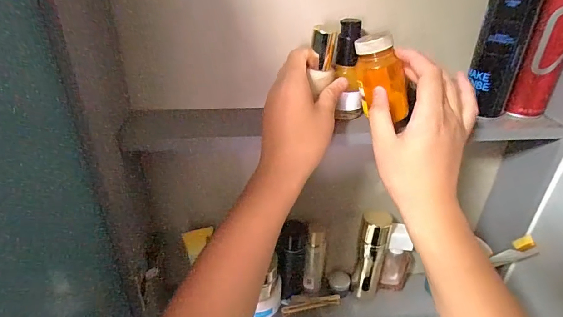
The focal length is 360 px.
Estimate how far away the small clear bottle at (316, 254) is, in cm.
58.2
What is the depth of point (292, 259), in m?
0.55
